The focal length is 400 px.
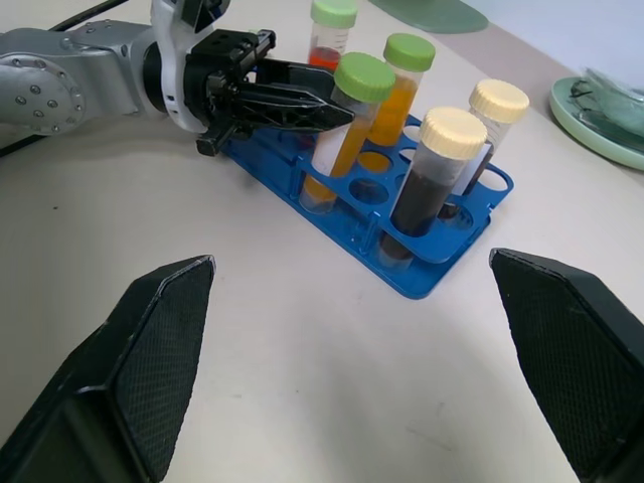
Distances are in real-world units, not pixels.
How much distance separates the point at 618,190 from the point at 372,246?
0.317 meters

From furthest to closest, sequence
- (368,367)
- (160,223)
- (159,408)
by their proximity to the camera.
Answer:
(160,223)
(368,367)
(159,408)

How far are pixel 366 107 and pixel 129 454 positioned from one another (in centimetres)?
22.9

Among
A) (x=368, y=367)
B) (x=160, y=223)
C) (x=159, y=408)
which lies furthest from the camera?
(x=160, y=223)

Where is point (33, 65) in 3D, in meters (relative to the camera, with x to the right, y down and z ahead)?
(-0.170, -0.106, 0.243)

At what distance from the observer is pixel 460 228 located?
27.9cm

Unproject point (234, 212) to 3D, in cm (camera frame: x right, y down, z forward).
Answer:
(-5.8, -2.0, 30.1)

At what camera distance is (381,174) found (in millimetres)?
298

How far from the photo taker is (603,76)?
0.503 m

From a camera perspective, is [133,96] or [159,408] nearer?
[159,408]

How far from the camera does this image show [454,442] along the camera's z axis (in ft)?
0.704

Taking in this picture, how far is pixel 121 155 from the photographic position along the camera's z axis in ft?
1.049

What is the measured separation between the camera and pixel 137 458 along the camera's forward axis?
63mm

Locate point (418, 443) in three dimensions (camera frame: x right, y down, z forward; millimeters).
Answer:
(57, 109, 211)

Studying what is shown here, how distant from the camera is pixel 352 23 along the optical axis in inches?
12.31

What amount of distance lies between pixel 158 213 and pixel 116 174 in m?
0.053

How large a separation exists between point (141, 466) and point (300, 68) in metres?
0.289

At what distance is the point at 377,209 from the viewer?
27.0 cm

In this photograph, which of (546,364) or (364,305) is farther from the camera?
(364,305)

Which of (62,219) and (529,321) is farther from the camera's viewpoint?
(62,219)

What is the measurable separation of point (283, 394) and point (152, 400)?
16.2cm

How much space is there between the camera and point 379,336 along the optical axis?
25.2cm

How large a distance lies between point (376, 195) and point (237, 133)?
108 mm
